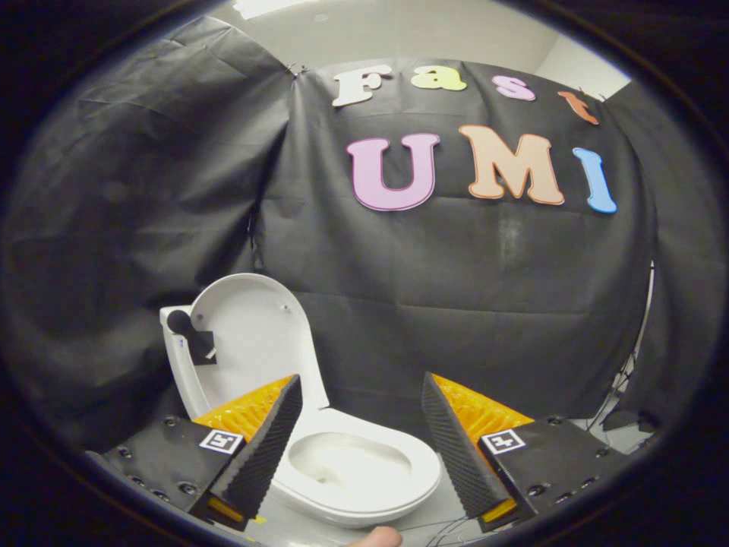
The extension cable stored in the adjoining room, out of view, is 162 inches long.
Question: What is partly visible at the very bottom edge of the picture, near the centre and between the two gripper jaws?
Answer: The tip of a finger

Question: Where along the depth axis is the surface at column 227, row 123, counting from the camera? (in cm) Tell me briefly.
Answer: The surface at column 227, row 123 is at a depth of 63.7 cm.

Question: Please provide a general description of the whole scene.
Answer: A wide-angle view shows a white toilet with its lid raised, standing in front of black fabric hung around the area. Colourful letters on the fabric spell "Fast UMI" in two rows. Two black and orange gripper jaws, each with a small black-and-white marker beside it, extend into the lower part of the view.

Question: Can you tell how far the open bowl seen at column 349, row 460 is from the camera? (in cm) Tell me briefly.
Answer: The open bowl seen at column 349, row 460 appears at a camera distance of 37.9 cm.

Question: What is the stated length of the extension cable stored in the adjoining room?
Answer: 162 inches

